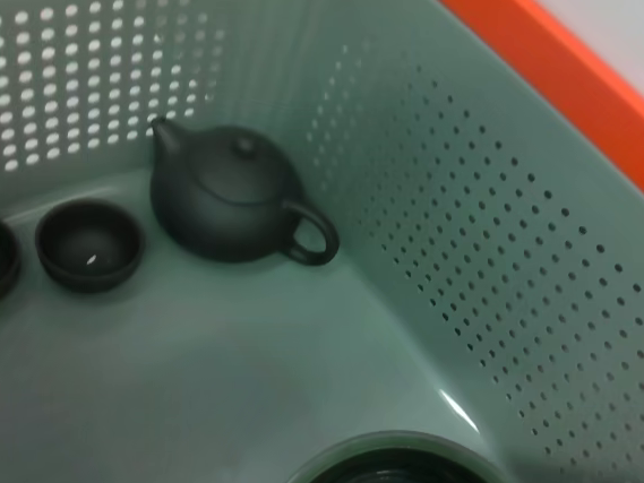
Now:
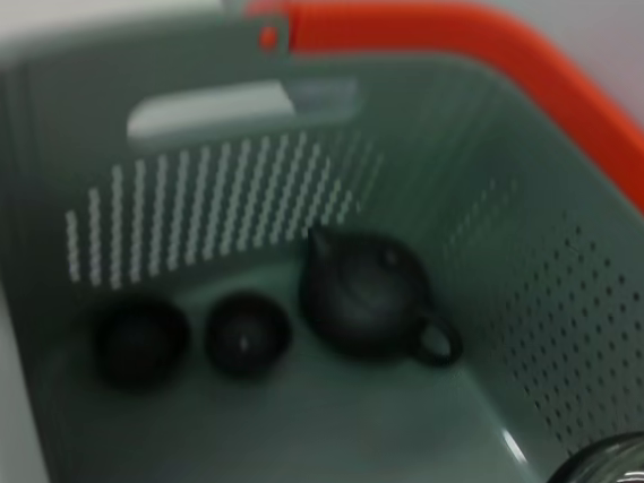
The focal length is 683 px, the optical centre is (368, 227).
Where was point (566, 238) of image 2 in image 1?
[426, 93]
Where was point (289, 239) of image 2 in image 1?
[131, 138]
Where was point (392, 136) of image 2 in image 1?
[228, 4]
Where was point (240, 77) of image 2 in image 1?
out of view
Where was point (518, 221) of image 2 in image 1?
[377, 85]
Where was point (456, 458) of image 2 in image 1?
[342, 349]
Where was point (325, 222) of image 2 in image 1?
[170, 115]
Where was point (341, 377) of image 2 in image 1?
[208, 282]
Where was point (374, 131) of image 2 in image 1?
out of view
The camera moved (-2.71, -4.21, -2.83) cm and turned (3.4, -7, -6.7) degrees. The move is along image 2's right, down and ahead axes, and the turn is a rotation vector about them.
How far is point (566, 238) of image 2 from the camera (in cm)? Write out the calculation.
Match in image 1: (426, 93)
Lens distortion: small
Corrected for the turn = (426, 93) rotated by (-3.4, 7, 6.7) degrees = (523, 145)
Parallax in y = 145 - 238 = -93 px
Pixels from centre = 145 - 227 = -82 px
Depth = (focal length * move down - pixels from centre * move ahead) / parallax = (683 * (-4.21) - (-82) * (-2.83)) / (-93) = (-2875.43 - 232.06) / (-93) = -3107.49 / (-93) = 33.4 cm
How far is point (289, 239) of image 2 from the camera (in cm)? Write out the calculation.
Match in image 1: (131, 138)
Lens distortion: small
Corrected for the turn = (131, 138) rotated by (-3.4, 7, 6.7) degrees = (231, 160)
Parallax in y = 160 - 239 = -79 px
Pixels from centre = 160 - 227 = -67 px
Depth = (focal length * move down - pixels from centre * move ahead) / parallax = (683 * (-4.21) - (-67) * (-2.83)) / (-79) = (-2875.43 - 189.61) / (-79) = -3065.04 / (-79) = 38.8 cm
